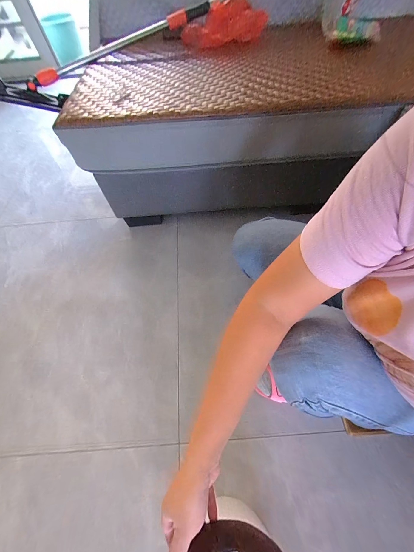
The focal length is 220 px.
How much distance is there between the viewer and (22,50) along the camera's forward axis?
1558mm

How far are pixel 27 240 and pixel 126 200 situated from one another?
0.506 meters

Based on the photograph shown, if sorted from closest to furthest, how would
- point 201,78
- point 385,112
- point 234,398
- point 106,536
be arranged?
point 234,398 < point 106,536 < point 385,112 < point 201,78

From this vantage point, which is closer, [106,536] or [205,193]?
[106,536]

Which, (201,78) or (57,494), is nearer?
(57,494)

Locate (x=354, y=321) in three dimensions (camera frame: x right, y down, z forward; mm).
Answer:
(183, 56, 278)

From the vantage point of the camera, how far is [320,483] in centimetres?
52.2

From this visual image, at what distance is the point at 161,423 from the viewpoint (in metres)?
0.587

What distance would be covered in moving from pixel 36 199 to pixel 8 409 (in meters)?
0.849

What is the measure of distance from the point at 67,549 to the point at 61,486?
4.38 inches

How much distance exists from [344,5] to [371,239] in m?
1.072

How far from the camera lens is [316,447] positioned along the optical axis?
0.548 metres

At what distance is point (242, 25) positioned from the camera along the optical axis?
76.2 centimetres

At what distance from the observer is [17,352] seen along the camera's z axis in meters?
0.693

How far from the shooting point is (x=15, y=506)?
52.3 cm

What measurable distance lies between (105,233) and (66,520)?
850mm

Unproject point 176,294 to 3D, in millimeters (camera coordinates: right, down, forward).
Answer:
(-111, 64, 791)

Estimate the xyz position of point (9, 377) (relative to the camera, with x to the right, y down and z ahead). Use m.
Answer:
(-0.594, 0.302, 0.661)

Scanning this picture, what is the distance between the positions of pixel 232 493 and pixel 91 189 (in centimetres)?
117.1

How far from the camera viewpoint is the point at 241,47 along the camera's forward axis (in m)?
0.761

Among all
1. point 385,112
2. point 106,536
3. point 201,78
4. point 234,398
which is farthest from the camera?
point 201,78

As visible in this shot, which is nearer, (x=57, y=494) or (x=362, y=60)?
(x=57, y=494)

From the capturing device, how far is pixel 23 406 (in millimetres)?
623
